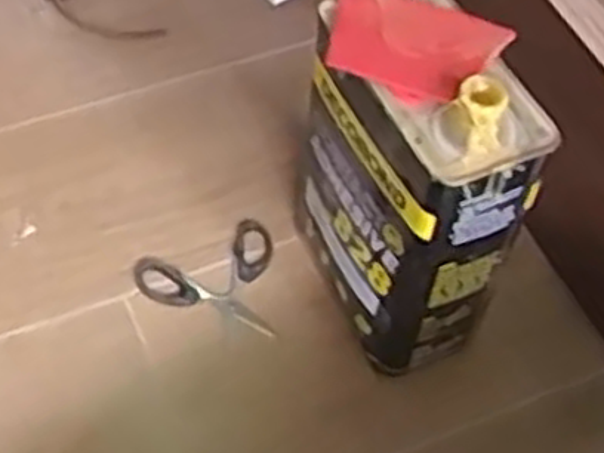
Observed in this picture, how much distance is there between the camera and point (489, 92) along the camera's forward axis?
0.615 m

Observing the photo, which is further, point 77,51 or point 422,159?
point 77,51

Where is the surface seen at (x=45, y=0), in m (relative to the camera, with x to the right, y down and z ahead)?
(-0.247, -0.217, 1.020)

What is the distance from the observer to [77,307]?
2.706ft

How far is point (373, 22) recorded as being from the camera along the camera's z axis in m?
0.673

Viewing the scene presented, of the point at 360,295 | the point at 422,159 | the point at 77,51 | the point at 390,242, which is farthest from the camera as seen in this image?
the point at 77,51

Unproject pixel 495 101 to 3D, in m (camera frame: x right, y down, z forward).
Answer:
(0.110, -0.071, 0.610)

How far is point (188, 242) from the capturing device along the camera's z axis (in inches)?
34.09

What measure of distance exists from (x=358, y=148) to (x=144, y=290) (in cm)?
24.3

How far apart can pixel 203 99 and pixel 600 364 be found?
414 millimetres

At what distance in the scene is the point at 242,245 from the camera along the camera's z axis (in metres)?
0.866

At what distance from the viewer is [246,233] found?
2.858 ft

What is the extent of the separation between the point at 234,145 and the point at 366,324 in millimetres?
237

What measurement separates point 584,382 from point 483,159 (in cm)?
27.1

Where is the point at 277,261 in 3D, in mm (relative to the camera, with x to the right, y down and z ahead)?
(-20, 28, 864)

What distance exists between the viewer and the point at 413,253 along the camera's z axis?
2.203ft

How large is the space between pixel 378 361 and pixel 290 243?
0.133 m

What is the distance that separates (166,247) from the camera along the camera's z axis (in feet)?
2.819

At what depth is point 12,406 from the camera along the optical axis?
784 millimetres

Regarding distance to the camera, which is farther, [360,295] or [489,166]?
[360,295]

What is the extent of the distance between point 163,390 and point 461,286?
0.241 metres

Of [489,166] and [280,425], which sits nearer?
[489,166]

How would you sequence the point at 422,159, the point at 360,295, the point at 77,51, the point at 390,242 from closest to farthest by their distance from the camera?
the point at 422,159 → the point at 390,242 → the point at 360,295 → the point at 77,51
